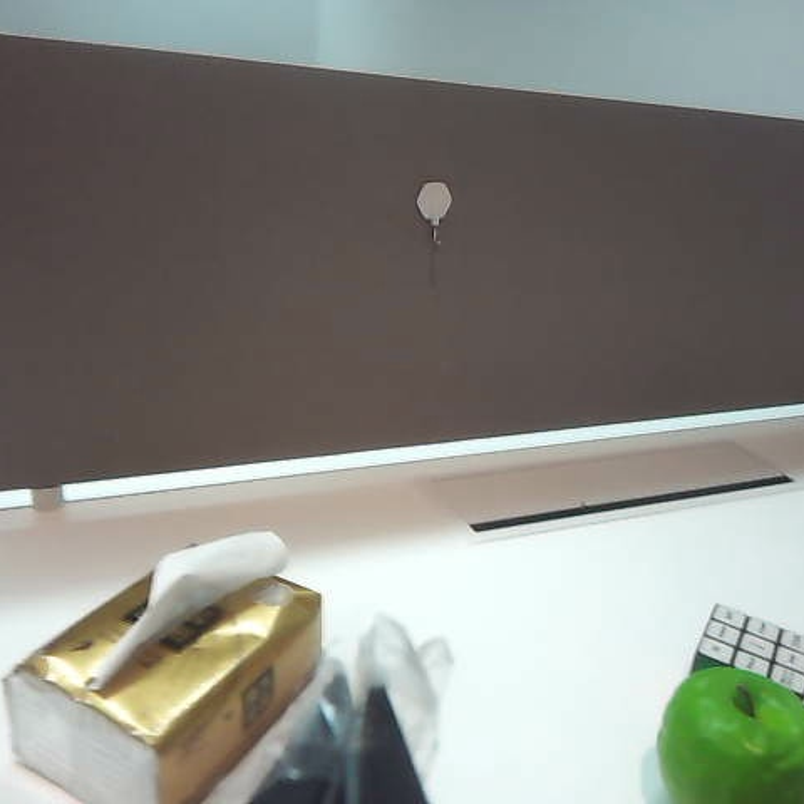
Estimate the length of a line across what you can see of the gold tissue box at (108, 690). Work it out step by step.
Actual size: about 14.6 cm
Edge pixels: (5, 690), (298, 690)
Size in pixels = 298 - 5 = 293 px
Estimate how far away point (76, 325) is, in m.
0.56
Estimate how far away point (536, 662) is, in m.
0.49
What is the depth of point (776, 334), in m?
0.87
